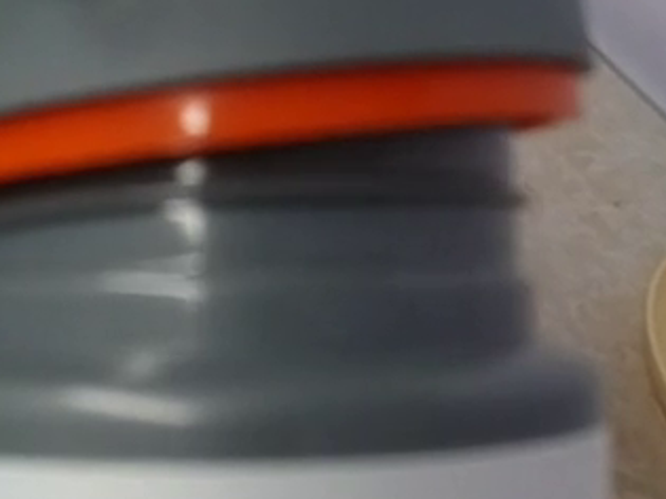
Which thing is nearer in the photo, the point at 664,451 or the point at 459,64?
the point at 459,64

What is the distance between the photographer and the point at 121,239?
2.34 inches

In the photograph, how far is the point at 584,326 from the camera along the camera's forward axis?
497 millimetres

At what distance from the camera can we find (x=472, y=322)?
64 mm

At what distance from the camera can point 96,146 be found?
0.188 ft

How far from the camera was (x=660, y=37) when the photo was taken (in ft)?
2.322

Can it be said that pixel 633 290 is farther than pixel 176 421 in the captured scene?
Yes

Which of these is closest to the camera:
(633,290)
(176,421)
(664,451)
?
(176,421)

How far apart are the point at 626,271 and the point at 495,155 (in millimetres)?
491

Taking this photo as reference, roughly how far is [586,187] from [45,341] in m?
0.549

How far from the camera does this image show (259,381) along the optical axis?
0.182 ft

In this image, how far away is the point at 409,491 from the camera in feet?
0.177

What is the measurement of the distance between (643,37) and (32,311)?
2.343ft

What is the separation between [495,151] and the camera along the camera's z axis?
65 mm

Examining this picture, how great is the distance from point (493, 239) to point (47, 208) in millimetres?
27

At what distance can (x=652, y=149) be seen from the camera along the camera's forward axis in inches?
24.98

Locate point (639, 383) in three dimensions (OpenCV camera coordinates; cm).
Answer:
(13.8, 6.0, 47.8)

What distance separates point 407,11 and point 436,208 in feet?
0.039

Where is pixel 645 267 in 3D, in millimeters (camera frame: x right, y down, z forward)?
(160, 9, 544)

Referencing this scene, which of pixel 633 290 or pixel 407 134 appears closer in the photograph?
pixel 407 134

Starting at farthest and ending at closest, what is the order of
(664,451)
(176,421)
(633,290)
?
(633,290) > (664,451) > (176,421)

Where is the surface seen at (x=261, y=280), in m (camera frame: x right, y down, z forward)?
(-0.004, 0.002, 0.057)
